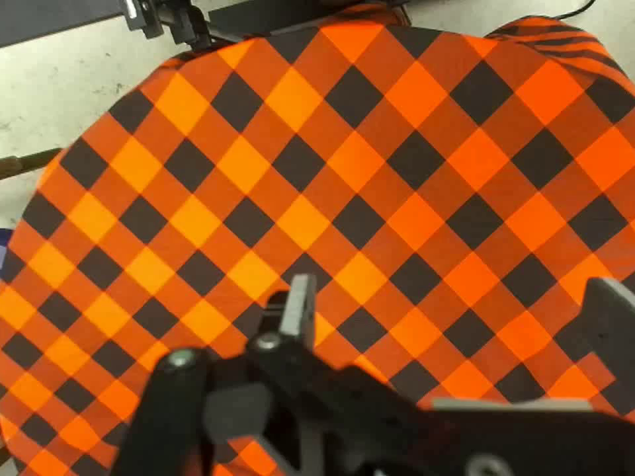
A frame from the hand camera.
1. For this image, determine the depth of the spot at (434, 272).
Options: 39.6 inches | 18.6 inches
18.6 inches
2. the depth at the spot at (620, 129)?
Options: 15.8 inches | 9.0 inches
15.8 inches
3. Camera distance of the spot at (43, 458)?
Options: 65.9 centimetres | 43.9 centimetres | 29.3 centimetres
65.9 centimetres
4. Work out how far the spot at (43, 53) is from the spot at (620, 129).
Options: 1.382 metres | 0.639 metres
1.382 metres
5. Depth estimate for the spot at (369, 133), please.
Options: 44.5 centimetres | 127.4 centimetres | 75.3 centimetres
44.5 centimetres
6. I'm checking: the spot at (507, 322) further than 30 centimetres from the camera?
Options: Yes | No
Yes
